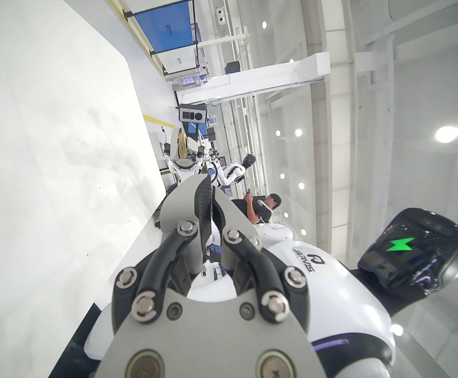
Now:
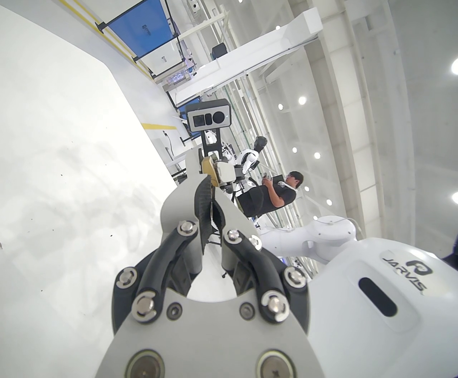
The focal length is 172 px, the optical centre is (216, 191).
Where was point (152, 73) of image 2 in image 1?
[165, 70]
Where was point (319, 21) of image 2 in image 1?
[328, 65]
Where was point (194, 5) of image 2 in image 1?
[221, 19]
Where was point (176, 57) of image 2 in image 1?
[192, 62]
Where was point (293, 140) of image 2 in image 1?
[282, 166]
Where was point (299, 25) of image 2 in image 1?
[310, 64]
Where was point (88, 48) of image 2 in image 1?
[110, 31]
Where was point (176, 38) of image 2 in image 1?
[195, 45]
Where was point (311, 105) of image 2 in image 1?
[305, 139]
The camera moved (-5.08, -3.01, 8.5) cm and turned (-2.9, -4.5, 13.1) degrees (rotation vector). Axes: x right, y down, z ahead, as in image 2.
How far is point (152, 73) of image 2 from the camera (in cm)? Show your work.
In image 1: (165, 70)
Lens distortion: small
With the camera's turn undone = (165, 70) rotated by (2.9, 4.5, -13.1) degrees = (151, 74)
Parallax in x = 151 - 152 = -1 px, too small to triangulate
Estimated depth ~ 426.4 cm
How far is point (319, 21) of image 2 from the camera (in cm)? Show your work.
In image 1: (328, 65)
Lens distortion: too large to triangulate
Estimated depth ~ 255.2 cm
